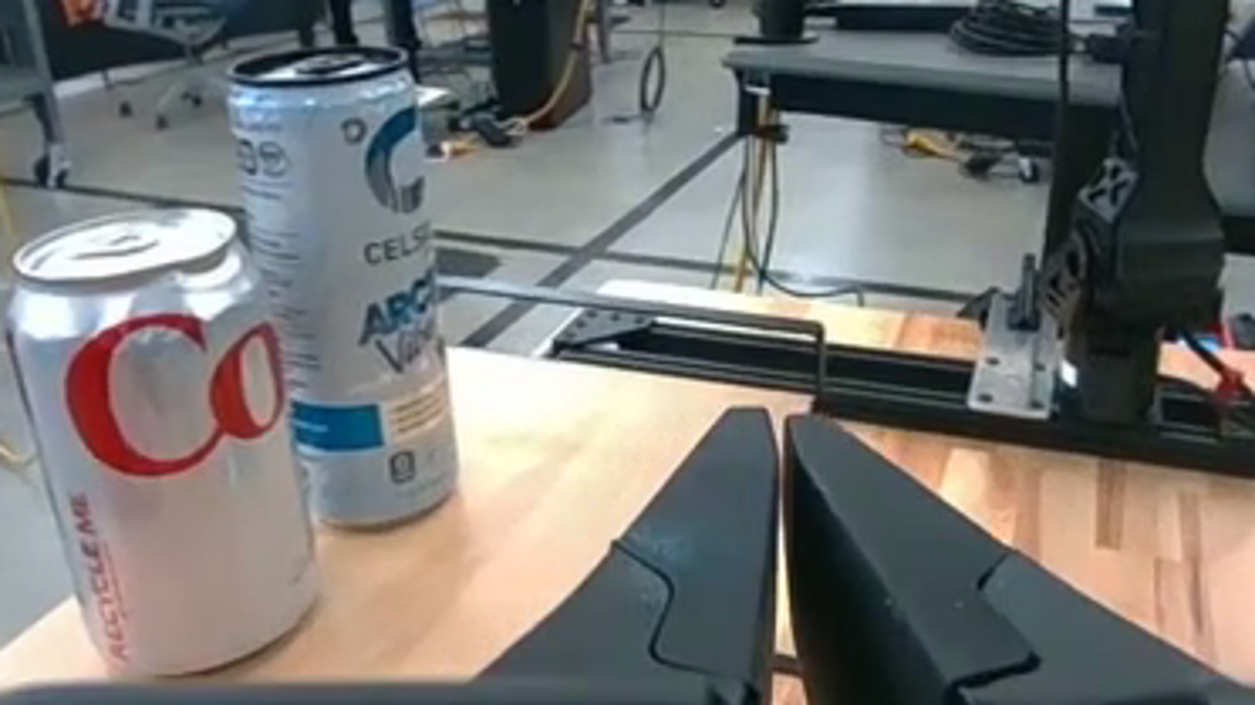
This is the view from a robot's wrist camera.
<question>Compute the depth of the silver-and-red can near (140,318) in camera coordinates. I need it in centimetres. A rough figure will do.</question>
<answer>27 centimetres.</answer>
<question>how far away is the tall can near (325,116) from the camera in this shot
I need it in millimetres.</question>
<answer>318 millimetres.</answer>
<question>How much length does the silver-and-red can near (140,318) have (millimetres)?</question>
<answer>126 millimetres.</answer>
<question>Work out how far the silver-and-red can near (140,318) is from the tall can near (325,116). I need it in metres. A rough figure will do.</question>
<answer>0.08 metres.</answer>
